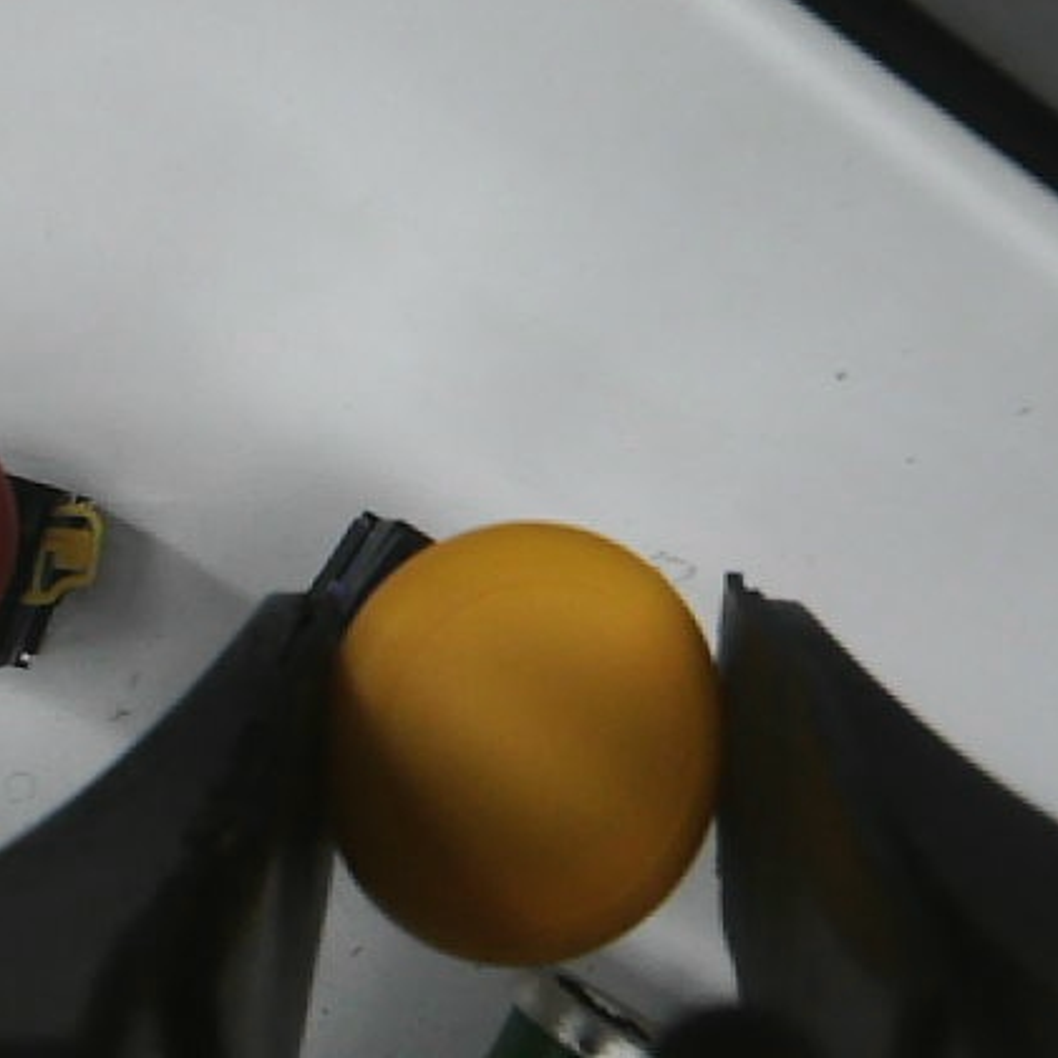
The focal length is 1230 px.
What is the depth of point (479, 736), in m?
0.110
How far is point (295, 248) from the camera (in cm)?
24.2
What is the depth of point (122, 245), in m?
0.234
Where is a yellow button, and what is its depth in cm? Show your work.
Pixel: (527, 691)
Opposite edges: (526, 525), (526, 963)
Size in pixels = 963 - 525 = 438 px
Real size ~ 3.9 cm
Depth = focal length * real size / size in pixels = 1230 * 3.9 / 438 = 11.0 cm
